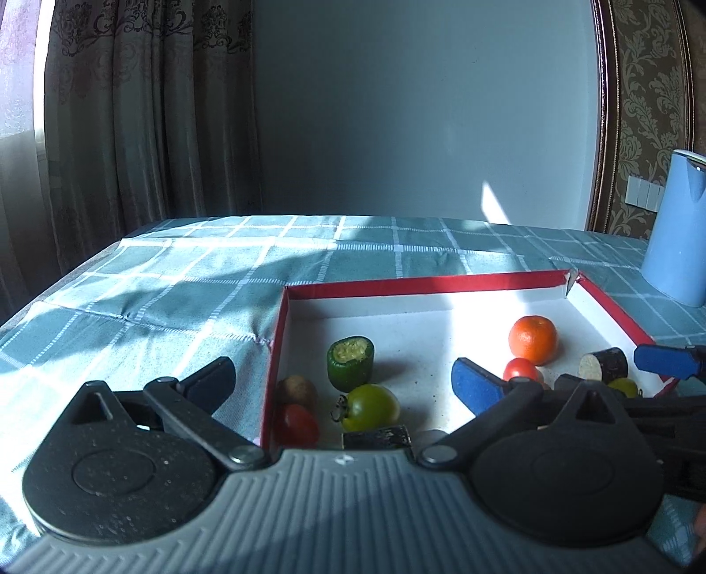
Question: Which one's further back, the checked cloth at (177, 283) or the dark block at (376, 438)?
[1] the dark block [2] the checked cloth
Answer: 2

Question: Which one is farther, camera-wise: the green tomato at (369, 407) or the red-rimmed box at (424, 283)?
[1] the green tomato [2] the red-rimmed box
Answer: 2

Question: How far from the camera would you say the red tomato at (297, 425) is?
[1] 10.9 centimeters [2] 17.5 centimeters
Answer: 2

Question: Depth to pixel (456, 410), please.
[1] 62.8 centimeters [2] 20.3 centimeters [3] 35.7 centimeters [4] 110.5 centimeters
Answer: 2

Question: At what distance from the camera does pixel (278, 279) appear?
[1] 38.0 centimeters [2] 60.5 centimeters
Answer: 1

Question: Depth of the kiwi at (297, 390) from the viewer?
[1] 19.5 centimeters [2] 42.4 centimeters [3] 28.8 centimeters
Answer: 1

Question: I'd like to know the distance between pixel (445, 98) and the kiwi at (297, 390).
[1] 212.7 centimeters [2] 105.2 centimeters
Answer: 2

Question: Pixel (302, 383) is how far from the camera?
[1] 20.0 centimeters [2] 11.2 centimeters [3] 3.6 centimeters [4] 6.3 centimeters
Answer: 1

